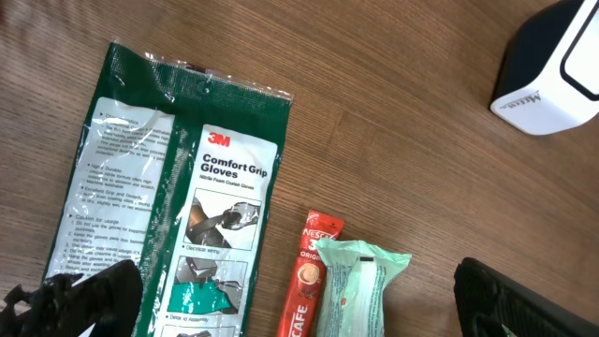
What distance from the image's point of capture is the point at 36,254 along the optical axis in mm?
194

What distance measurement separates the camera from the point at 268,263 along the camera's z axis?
0.245 meters

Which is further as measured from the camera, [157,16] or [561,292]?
[561,292]

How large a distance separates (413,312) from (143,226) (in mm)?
251

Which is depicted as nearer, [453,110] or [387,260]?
[387,260]

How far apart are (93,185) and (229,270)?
0.351 ft

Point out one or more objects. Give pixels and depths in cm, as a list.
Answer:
- scanner (552, 75): 28.1 cm

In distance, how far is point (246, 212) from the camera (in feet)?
0.747

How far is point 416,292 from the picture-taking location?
29.3cm

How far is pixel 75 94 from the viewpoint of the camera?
0.672ft

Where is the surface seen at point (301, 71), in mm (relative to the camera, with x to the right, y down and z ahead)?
(1, -85, 263)

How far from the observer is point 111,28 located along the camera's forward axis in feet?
0.704

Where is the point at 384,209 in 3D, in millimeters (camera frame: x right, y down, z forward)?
(78, 37, 284)

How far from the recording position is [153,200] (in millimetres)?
205

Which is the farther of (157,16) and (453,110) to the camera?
(453,110)

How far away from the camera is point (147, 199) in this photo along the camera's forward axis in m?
0.204

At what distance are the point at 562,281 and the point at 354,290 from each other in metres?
0.314

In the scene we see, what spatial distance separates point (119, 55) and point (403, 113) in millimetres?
245
